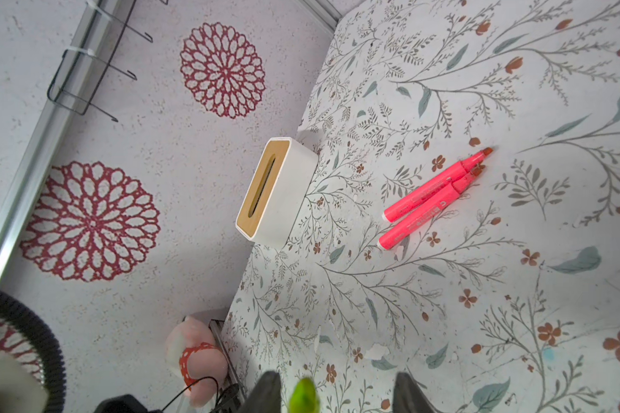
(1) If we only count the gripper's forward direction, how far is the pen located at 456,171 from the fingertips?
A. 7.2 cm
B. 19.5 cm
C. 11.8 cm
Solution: B.
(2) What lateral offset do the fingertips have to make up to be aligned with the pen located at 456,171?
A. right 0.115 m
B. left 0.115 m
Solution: A.
